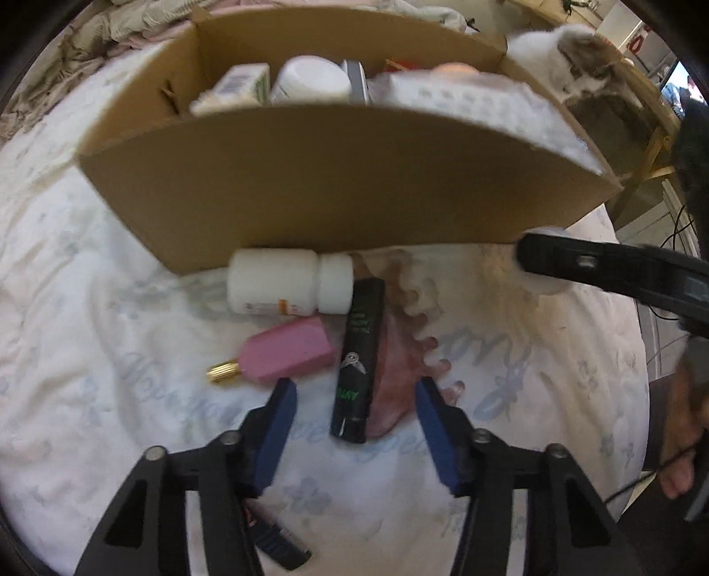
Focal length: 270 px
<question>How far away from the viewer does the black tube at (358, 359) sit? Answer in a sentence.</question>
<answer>The depth is 12.4 cm.</answer>
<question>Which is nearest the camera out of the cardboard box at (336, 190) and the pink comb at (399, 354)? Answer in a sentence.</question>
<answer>The cardboard box is in front.</answer>
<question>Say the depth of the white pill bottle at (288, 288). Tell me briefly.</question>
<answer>Approximately 11.9 cm.</answer>
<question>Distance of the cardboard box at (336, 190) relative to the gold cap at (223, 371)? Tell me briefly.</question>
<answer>Close to 9.6 cm.</answer>
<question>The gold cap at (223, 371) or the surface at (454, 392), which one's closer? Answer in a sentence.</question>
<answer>It looks like the gold cap at (223, 371) is nearer.</answer>
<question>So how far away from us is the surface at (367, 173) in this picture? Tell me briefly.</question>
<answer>About 9.1 cm from the camera.</answer>
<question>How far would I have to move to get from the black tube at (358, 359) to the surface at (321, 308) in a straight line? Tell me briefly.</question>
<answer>Around 2.9 cm.</answer>
